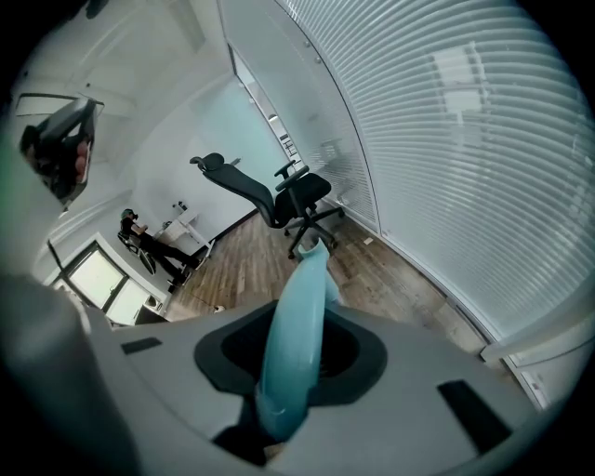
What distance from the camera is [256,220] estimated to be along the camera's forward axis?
2515mm

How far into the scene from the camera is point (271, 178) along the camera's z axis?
247.0 centimetres

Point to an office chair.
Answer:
[288, 201]

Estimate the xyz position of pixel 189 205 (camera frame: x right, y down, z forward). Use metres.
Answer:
(-2.105, -0.533, 2.273)

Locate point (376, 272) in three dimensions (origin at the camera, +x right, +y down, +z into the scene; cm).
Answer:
(48.4, 24.5, 78.4)

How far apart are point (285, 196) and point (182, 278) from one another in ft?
8.275

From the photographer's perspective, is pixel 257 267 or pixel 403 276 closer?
pixel 403 276

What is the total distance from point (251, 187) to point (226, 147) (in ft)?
5.564

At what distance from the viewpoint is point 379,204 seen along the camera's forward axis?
0.761 m

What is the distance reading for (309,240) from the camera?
1354 millimetres

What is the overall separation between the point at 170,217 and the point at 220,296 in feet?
7.248

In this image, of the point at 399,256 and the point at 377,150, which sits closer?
the point at 377,150

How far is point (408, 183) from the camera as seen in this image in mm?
477

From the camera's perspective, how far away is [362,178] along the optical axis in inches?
30.86

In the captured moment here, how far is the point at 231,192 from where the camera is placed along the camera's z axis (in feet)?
7.915

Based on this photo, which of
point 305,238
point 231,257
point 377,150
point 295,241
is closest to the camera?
point 377,150

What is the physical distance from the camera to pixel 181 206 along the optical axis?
2.212 metres

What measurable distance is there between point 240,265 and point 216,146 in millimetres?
2037
